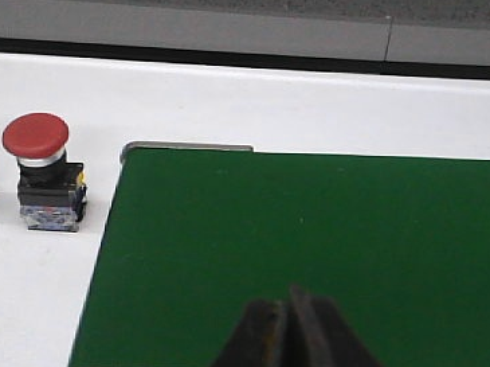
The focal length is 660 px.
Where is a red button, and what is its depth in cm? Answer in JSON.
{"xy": [34, 136], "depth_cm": 39.8}
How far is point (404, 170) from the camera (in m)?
0.399
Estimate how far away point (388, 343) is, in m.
0.314
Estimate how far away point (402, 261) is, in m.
0.350
